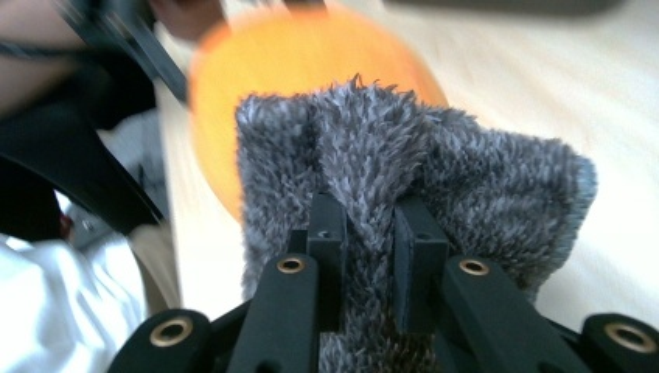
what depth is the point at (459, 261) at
The scene depth at the point at (459, 261) is 69 mm.
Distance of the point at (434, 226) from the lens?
In this image, the depth of the point at (434, 226) is roughly 74 mm.
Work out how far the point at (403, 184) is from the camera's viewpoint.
The camera's distance to the point at (403, 184) comes out to 83 mm.
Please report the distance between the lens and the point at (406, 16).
The scene depth at the point at (406, 16) is 306 mm.
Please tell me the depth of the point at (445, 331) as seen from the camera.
The point at (445, 331) sits 66 mm from the camera.
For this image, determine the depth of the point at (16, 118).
The z-distance from the camera to the point at (16, 118) is 330 mm.
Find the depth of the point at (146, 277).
The camera sees the point at (146, 277) at a depth of 325 mm.
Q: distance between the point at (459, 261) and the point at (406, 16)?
The 3D distance between the point at (459, 261) and the point at (406, 16) comes to 295 mm.
